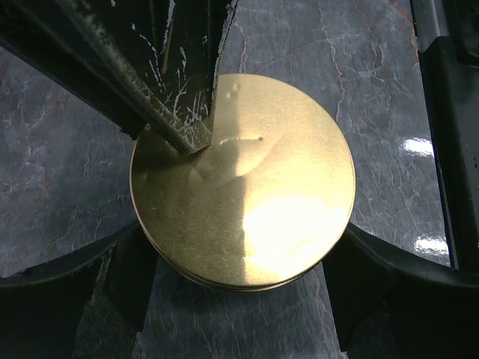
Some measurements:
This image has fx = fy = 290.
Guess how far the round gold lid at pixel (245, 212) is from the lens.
approx. 9.9 cm
